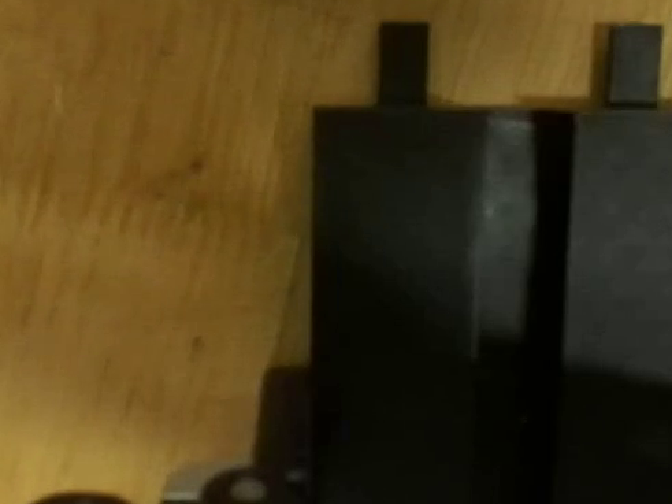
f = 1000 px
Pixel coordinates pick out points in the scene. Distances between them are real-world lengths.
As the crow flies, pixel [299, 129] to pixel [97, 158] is 0.032 m.
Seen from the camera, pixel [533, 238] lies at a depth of 0.153 m.
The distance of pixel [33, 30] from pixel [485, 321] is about 0.081 m.
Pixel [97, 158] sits 0.156 m from the camera.
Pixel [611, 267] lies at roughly 0.147 m from the camera.
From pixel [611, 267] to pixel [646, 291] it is 0.006 m.
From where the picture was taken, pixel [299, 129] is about 0.158 m away.
